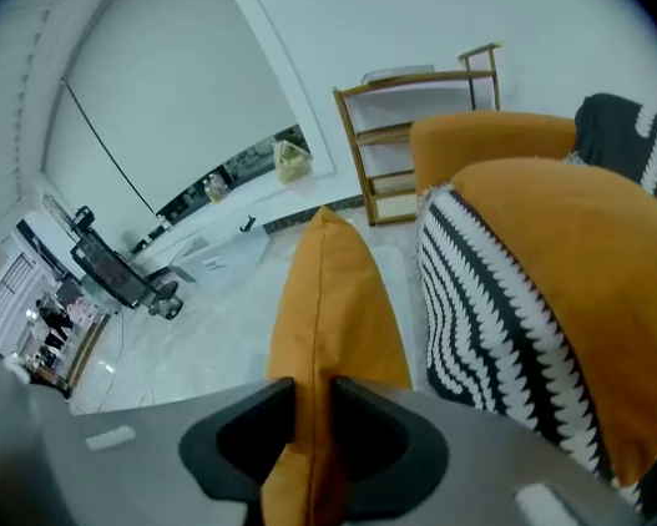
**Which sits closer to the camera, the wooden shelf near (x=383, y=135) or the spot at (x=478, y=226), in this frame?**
It's the spot at (x=478, y=226).

